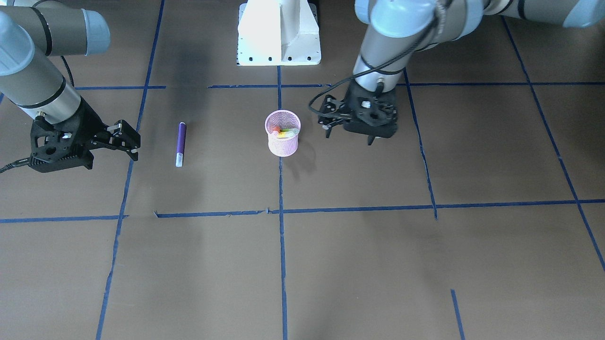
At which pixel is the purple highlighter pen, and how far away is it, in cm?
(181, 148), 88.1 cm
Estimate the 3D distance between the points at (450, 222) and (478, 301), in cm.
19.1
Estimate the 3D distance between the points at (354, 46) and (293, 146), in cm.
43.5
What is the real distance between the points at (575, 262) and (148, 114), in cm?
119.0
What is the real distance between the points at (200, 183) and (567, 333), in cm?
94.5
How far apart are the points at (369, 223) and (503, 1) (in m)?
0.580
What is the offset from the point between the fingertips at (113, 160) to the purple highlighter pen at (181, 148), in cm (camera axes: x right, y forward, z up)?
6.0, 21.2, 4.1
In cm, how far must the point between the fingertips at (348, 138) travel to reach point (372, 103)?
15.4
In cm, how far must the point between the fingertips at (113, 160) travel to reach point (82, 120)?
15.7
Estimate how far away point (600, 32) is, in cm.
115.4
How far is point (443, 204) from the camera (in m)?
0.860
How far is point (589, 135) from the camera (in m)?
0.972
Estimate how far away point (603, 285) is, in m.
0.790
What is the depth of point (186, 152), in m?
0.887
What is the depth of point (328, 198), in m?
0.855
